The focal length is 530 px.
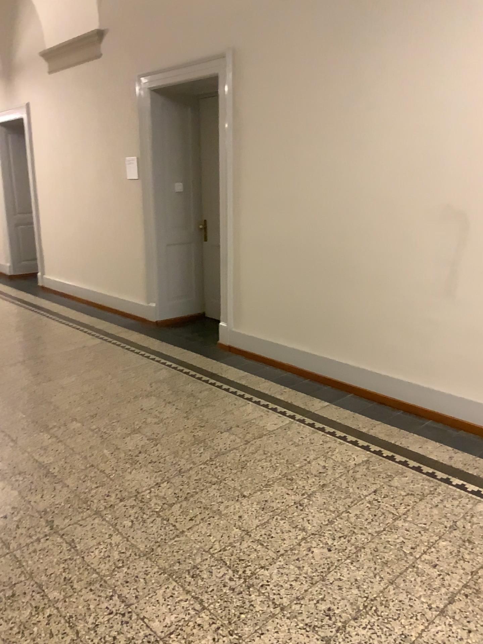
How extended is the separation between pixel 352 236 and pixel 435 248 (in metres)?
0.62

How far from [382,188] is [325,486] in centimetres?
195

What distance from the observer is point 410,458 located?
118 inches

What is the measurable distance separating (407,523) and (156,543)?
113cm

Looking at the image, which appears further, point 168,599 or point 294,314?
point 294,314

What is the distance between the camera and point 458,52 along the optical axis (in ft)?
9.84

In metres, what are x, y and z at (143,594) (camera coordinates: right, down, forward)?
(-0.37, 1.03, 2.03)

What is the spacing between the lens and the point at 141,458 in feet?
9.90

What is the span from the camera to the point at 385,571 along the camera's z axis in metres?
2.14

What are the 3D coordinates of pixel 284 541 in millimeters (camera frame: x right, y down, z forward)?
(187, 949, 2320)

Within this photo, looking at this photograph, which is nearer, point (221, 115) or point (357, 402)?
point (357, 402)

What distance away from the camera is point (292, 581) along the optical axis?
2.09m

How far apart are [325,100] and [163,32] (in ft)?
6.61

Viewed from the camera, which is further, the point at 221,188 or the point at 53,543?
the point at 221,188

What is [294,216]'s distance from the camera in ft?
13.4

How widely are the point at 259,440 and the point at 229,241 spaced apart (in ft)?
6.59

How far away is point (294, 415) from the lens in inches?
141

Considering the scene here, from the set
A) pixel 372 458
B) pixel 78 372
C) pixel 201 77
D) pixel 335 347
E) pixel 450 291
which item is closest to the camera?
pixel 372 458

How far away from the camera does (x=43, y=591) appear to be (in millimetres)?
2040

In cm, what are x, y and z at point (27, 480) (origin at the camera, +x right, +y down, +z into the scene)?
(-111, 83, 278)

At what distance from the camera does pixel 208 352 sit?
478 cm

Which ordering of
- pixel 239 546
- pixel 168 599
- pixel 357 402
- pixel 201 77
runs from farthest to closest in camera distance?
pixel 201 77
pixel 357 402
pixel 239 546
pixel 168 599

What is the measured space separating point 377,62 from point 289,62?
0.78 metres
